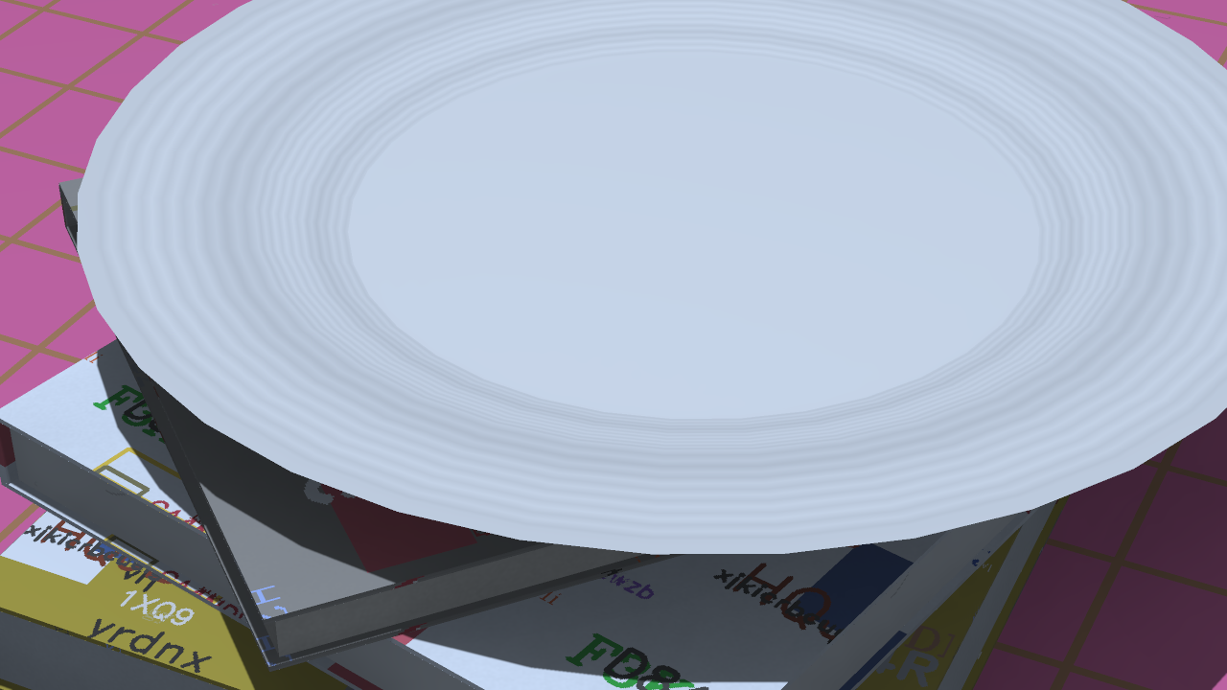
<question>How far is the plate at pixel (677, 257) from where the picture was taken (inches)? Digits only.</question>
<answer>16.5</answer>
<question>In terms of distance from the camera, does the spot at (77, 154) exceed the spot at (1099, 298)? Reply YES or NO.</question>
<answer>YES.</answer>
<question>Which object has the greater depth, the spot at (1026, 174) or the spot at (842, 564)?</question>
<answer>spot at (1026, 174)</answer>
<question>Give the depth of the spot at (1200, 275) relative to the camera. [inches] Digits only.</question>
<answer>15.7</answer>
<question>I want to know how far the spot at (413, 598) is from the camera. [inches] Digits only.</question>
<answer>14.1</answer>
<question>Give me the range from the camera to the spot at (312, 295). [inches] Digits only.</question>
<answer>15.8</answer>
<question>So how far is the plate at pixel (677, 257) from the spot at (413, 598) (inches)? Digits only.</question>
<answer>3.6</answer>
